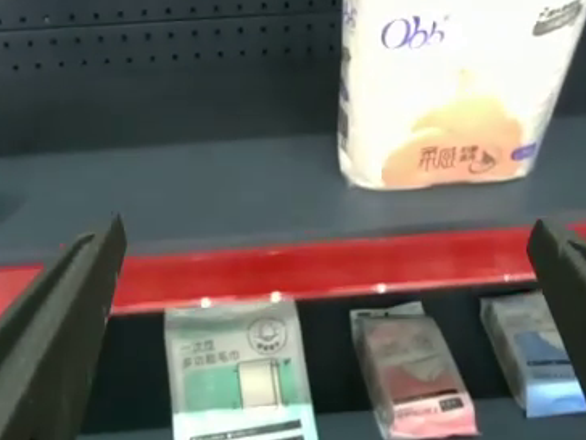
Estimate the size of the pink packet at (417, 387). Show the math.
Actual span ≈ 17.7 cm
Edge pixels: (400, 316), (430, 437)
Span in the image = √((430 − 400)² + (437 − 316)²) = 125 px
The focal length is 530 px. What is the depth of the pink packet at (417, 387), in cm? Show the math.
Distance from the camera = focal length × actual span / span in the image = 530 × 17.7 / 125 = 75.0 cm
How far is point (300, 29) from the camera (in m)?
0.576
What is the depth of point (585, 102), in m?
0.497
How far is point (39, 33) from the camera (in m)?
0.566
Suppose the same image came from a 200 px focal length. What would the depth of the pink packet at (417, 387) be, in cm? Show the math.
Distance from the camera = focal length × actual span / span in the image = 200 × 17.7 / 125 = 28.3 cm
